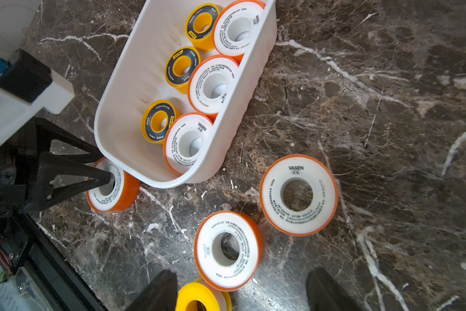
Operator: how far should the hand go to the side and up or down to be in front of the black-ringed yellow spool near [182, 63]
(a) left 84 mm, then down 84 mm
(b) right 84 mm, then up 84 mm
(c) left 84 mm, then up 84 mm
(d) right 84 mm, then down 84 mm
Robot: c
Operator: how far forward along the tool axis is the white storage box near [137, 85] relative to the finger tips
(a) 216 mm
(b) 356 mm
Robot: a
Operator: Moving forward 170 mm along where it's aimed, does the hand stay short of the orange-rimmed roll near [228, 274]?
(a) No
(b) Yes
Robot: a
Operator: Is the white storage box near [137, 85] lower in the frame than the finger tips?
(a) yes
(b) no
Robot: b
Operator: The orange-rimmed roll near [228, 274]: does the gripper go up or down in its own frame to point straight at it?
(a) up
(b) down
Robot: b
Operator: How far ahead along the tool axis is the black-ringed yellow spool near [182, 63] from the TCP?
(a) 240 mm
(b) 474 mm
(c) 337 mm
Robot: a
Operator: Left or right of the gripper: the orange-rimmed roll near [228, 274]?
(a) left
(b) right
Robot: a
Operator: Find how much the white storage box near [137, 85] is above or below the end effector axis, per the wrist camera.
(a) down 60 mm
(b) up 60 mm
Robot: b
